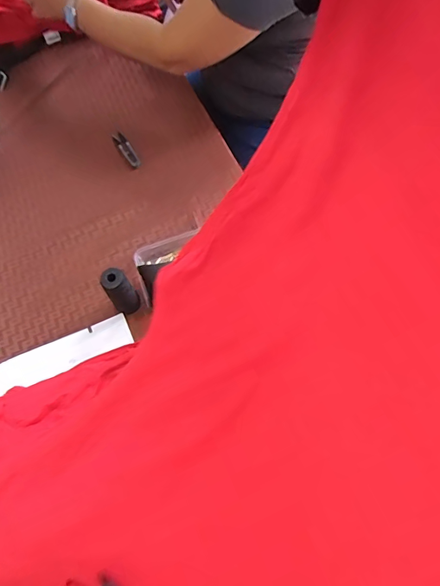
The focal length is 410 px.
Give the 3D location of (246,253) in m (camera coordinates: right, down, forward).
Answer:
(0.024, -0.037, 0.382)

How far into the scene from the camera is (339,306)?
362 mm

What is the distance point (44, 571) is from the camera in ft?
1.322

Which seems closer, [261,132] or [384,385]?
[384,385]

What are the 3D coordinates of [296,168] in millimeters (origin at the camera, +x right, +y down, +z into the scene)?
(62, -102, 337)

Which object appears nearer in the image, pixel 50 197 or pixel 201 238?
pixel 201 238

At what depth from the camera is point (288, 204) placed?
354 mm

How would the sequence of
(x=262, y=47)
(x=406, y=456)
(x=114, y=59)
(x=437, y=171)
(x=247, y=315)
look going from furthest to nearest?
(x=114, y=59), (x=262, y=47), (x=247, y=315), (x=406, y=456), (x=437, y=171)

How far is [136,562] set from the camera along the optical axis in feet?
1.390

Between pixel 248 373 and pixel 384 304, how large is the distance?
138 mm

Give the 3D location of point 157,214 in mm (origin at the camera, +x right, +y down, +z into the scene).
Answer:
(-116, -146, 757)

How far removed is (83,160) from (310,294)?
617 millimetres

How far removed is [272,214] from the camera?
363 mm

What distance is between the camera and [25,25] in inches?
32.79

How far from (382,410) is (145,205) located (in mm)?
564

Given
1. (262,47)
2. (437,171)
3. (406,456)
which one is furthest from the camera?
(262,47)

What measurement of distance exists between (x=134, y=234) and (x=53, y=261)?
150 mm

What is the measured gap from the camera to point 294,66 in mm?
773

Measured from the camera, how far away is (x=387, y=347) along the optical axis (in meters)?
0.345

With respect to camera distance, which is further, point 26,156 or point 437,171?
point 26,156

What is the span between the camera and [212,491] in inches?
16.28

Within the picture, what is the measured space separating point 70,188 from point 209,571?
2.181 feet

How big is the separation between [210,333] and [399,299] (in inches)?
6.71
